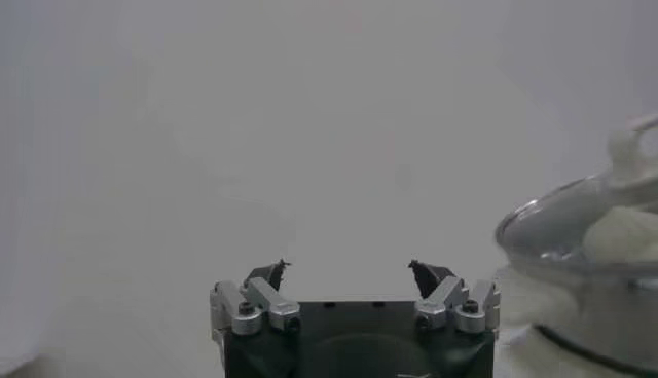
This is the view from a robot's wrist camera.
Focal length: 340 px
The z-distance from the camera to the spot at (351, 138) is five hundred forty-one millimetres.
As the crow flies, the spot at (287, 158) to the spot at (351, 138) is one hundred seven millimetres.
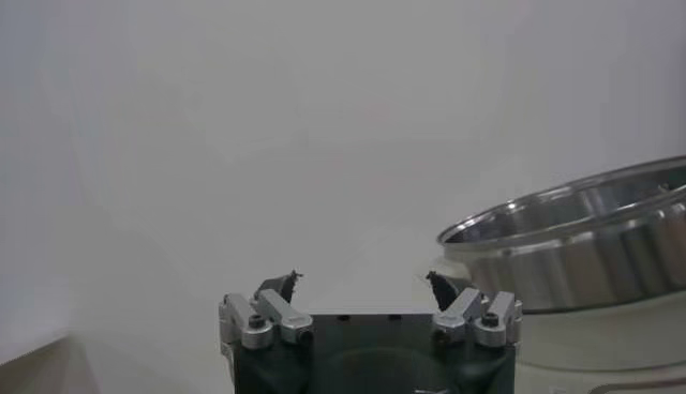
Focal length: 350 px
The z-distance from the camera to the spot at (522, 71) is seven hundred twenty-two millimetres.
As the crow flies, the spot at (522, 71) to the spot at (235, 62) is five hundred seventy-seven millimetres.
